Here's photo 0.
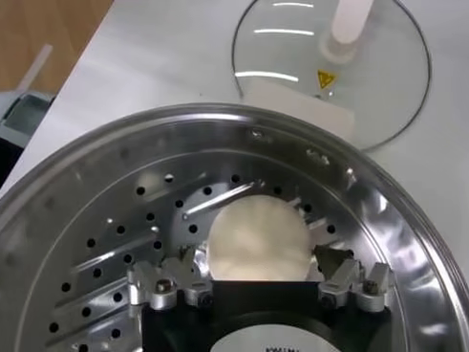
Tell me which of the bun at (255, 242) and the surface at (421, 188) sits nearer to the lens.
The bun at (255, 242).
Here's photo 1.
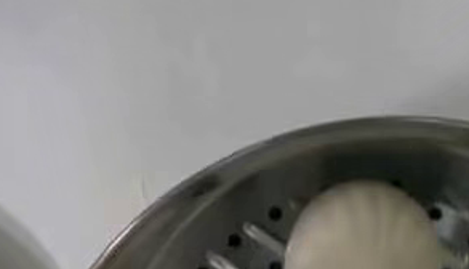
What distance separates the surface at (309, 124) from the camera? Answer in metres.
0.409 m.
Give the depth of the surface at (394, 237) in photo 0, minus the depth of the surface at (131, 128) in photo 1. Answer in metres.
-0.228 m.
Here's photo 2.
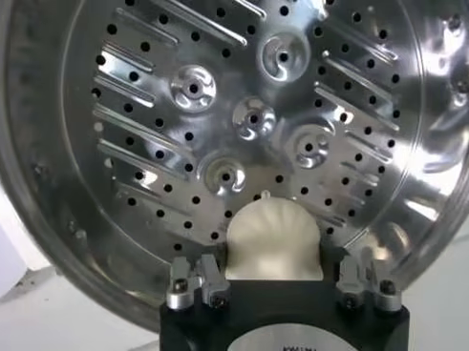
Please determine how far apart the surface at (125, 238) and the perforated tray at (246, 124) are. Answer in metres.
0.138 m.
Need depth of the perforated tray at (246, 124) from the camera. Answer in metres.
0.249 m.
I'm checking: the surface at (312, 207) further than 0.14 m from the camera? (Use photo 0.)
Yes.
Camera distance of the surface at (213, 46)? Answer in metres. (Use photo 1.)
0.426 m.
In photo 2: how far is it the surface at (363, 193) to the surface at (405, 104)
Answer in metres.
0.082 m.
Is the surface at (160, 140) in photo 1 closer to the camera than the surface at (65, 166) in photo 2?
No.
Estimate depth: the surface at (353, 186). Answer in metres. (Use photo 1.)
0.239 m.
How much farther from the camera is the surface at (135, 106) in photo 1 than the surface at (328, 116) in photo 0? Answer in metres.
0.221 m.
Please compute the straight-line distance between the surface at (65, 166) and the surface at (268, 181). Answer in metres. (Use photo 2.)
0.155 m.
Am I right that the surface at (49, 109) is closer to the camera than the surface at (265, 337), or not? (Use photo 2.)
No.
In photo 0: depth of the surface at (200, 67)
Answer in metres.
0.447 m.
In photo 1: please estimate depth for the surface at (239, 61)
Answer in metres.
0.422 m.
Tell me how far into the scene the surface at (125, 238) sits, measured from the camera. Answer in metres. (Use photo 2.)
0.269 m.
